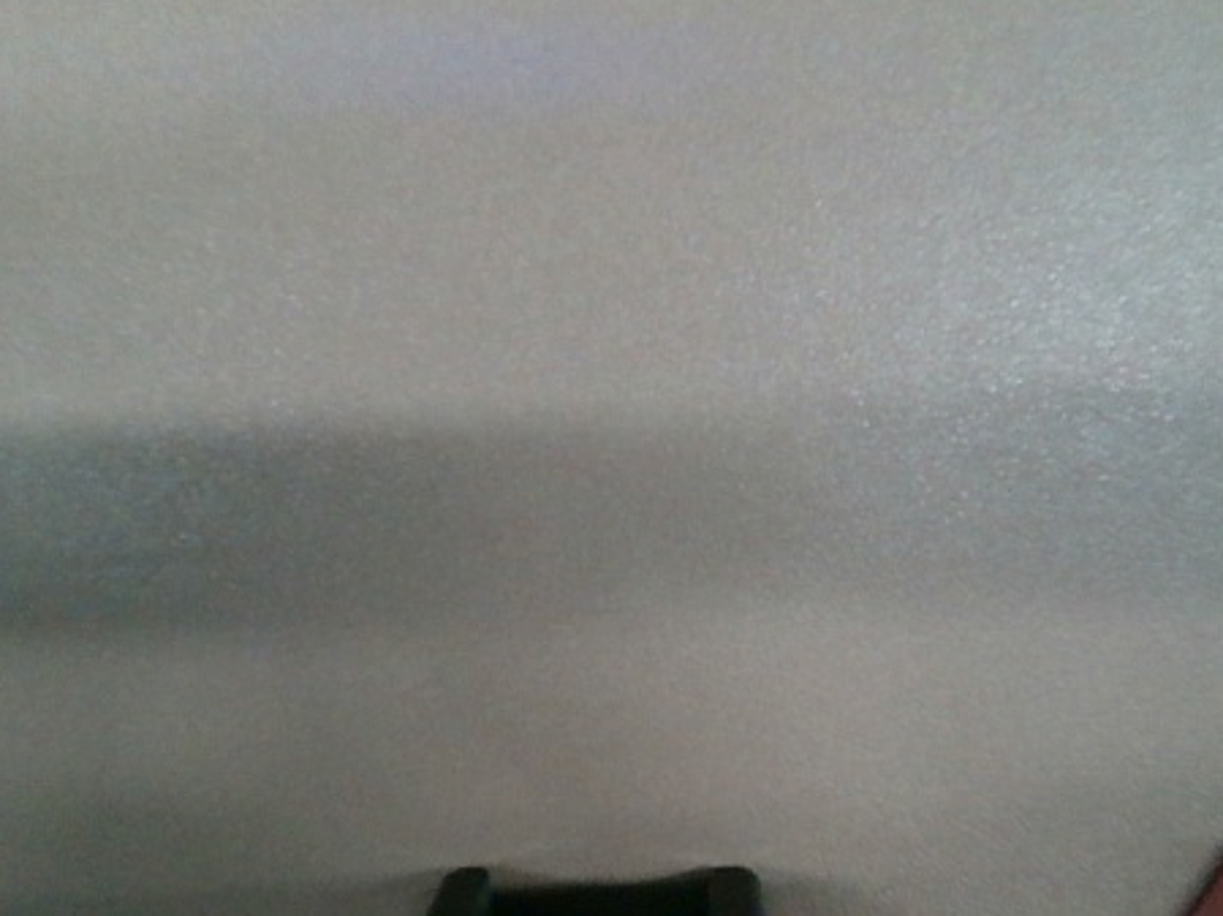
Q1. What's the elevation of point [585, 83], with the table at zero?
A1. approx. 0.0 centimetres

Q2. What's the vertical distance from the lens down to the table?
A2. approx. 15.0 centimetres

